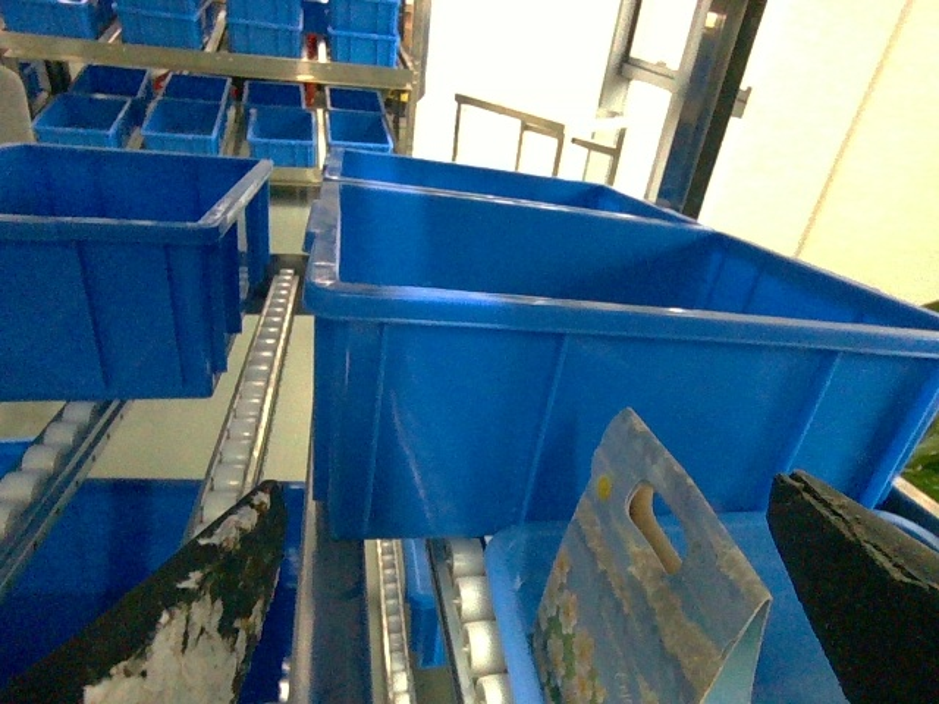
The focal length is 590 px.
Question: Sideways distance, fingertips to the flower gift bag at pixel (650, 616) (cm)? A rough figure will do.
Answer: right by 6 cm

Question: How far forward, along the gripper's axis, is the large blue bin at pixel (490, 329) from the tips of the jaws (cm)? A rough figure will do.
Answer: 20 cm

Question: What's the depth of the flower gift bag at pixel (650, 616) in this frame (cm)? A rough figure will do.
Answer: 23 cm

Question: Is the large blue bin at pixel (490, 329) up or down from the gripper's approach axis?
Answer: down

